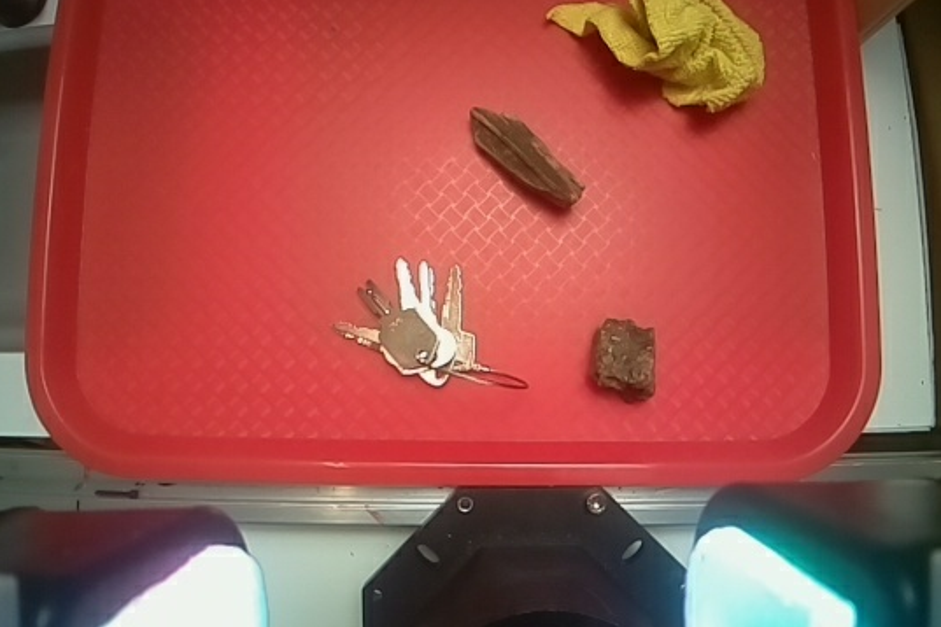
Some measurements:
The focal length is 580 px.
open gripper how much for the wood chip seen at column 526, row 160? 2.2 centimetres
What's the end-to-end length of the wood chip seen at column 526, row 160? 6.4 centimetres
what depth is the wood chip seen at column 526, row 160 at 26.3 centimetres
